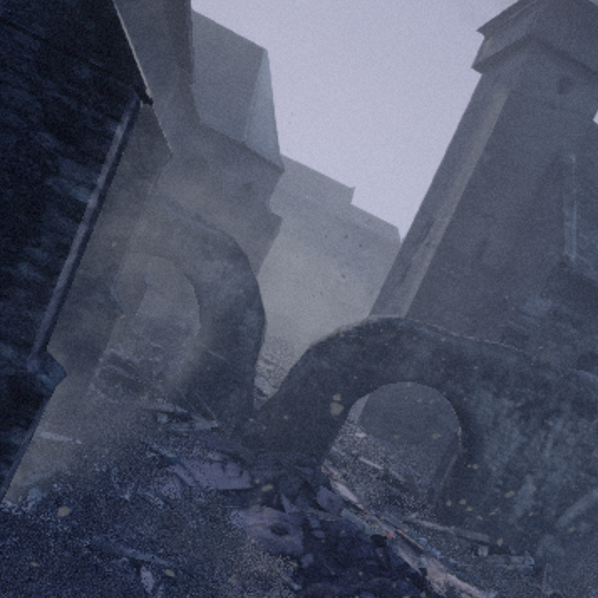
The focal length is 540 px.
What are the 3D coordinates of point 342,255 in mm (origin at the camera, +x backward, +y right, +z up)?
(-40685, 3293, 3378)

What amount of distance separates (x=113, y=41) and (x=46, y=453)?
18.6 feet

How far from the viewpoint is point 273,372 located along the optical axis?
736 inches

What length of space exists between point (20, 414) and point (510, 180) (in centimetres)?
1650

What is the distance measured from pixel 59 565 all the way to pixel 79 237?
3304mm

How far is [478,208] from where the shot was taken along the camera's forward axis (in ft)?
57.2

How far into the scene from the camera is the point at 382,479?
12528mm

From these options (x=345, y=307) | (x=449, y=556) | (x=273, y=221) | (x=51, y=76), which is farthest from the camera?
(x=345, y=307)

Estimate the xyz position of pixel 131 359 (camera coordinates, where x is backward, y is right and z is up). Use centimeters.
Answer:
(-1229, -385, -136)

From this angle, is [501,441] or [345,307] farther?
[345,307]

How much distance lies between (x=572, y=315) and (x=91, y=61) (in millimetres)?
15080

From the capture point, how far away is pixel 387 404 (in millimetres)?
17742

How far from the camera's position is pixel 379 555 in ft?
27.5

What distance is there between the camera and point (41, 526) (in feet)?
18.8

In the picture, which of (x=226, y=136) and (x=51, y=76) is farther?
(x=226, y=136)

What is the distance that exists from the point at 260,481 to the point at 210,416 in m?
2.70

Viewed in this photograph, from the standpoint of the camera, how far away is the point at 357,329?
36.4 feet

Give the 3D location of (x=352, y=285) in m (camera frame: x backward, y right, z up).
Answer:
(-39.25, 3.90, 1.05)

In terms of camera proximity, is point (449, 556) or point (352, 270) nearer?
point (449, 556)

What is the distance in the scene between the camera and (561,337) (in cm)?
1579

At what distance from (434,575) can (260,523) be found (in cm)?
389

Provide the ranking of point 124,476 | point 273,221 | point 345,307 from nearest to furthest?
1. point 124,476
2. point 273,221
3. point 345,307

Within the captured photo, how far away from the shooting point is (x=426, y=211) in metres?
19.7
